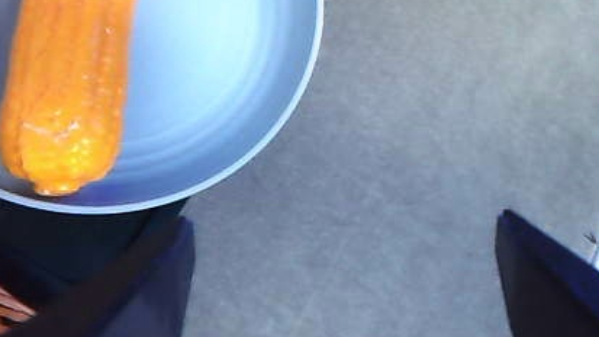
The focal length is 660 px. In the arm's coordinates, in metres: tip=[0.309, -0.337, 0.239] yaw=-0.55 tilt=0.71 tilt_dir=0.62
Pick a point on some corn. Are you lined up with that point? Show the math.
Corn: pixel (61, 116)
Spot straight below the gripper: (207, 255)
Offset right in the image ≈ -0.066 m
Offset up in the image ≈ 0.050 m
Image right, in the arm's axes = (cos(yaw), sin(yaw)) = (cos(-0.55), sin(-0.55)) = (0.853, -0.523)
Image up, in the arm's axes = (-sin(yaw), cos(yaw)) = (0.523, 0.853)
Move = offset right × image right + offset up × image up = -0.066 × (0.853, -0.523) + 0.050 × (0.523, 0.853) = (-0.030, 0.077) m
Target = tip + move = (0.309, -0.337) + (-0.030, 0.077) = (0.279, -0.260) m
Distance to move = √((-0.030)² + 0.077²) = 0.083 m
Lined up (within 0.02 m)? 0.083 ≥ 0.02, so no
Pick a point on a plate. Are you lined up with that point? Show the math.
Plate: pixel (228, 18)
Spot straight below the gripper: (207, 255)
Offset right in the image ≈ 0.002 m
Offset up in the image ≈ 0.119 m
Image right, in the arm's axes = (cos(yaw), sin(yaw)) = (cos(-0.55), sin(-0.55)) = (0.853, -0.523)
Image up, in the arm's axes = (-sin(yaw), cos(yaw)) = (0.523, 0.853)
Move = offset right × image right + offset up × image up = 0.002 × (0.853, -0.523) + 0.119 × (0.523, 0.853) = (0.064, 0.100) m
Target = tip + move = (0.309, -0.337) + (0.064, 0.100) = (0.373, -0.237) m
Distance to move = √(0.064² + 0.100²) = 0.119 m
Lined up (within 0.02 m)? 0.119 ≥ 0.02, so no
